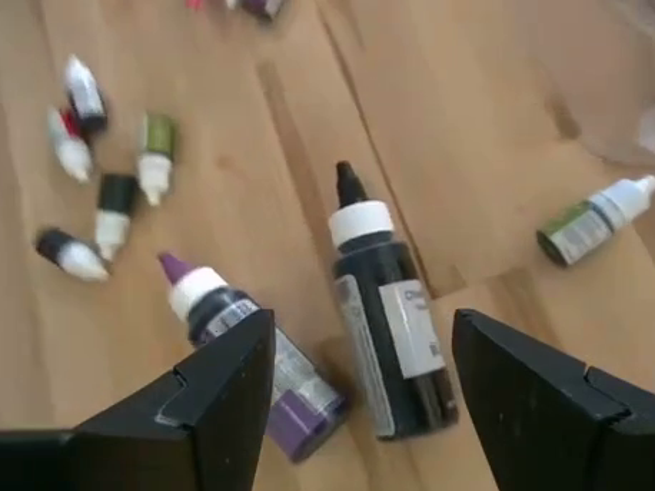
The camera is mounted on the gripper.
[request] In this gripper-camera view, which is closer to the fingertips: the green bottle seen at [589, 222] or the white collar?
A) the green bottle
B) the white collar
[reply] B
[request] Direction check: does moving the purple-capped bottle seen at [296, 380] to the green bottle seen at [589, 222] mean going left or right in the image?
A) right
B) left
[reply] A
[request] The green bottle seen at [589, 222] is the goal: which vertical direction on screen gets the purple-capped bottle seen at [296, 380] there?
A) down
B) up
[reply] B
